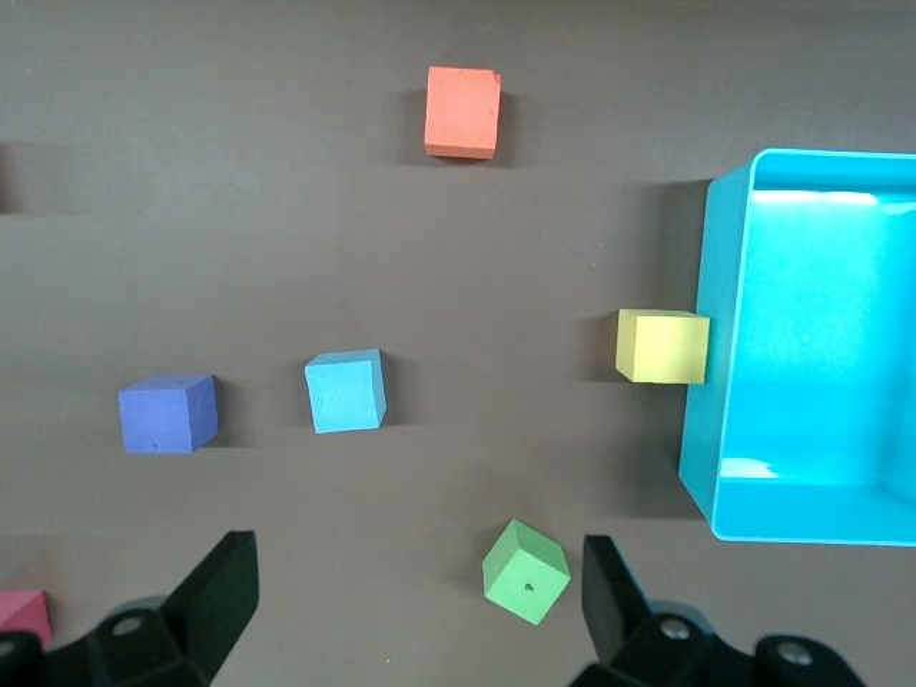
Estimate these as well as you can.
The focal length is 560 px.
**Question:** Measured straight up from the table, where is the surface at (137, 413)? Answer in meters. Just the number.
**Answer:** 0.061

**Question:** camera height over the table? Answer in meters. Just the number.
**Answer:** 0.534

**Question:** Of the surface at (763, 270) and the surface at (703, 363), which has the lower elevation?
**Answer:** surface at (763, 270)

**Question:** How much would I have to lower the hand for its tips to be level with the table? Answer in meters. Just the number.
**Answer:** 0.382

